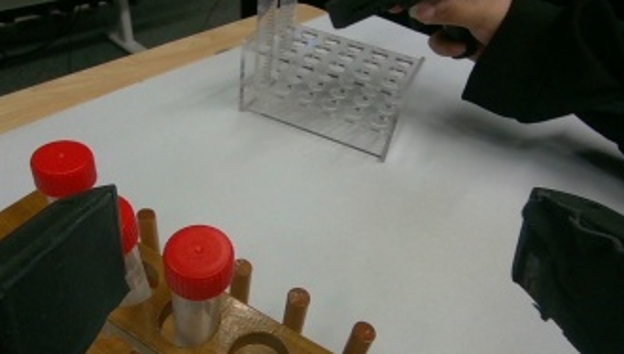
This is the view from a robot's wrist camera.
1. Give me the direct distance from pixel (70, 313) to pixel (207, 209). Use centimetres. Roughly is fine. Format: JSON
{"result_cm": 25}
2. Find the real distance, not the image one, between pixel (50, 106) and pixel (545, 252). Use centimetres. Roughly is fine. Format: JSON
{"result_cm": 47}
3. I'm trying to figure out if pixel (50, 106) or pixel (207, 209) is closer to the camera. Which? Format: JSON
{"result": "pixel (207, 209)"}
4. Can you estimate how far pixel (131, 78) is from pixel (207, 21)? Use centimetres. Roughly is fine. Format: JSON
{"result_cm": 179}
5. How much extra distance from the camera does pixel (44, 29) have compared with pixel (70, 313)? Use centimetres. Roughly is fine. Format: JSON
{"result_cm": 176}
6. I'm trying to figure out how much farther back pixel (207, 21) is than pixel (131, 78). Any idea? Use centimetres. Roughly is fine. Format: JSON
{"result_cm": 162}
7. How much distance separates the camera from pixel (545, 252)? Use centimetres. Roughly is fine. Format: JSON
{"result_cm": 8}
